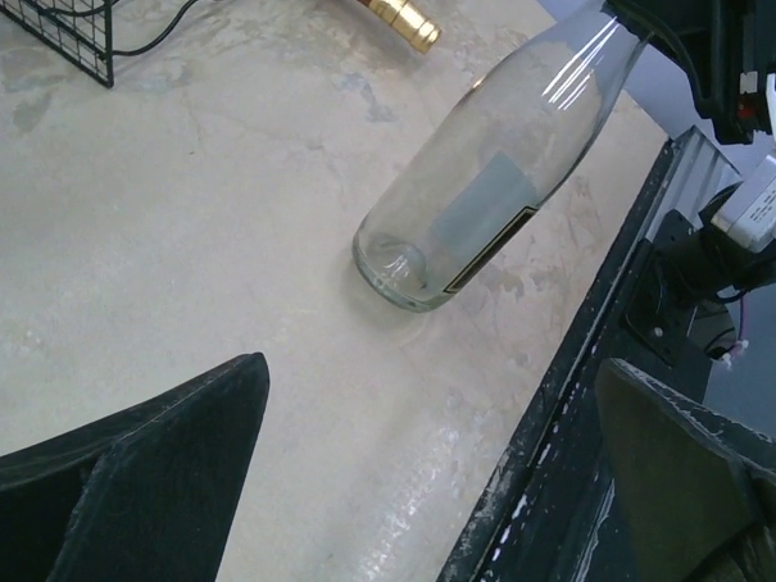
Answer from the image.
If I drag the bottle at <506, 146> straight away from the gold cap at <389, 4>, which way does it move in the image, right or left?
Right
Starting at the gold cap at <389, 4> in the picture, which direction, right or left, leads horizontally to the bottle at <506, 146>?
Right
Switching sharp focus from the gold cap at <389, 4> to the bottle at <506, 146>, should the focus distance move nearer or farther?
Nearer
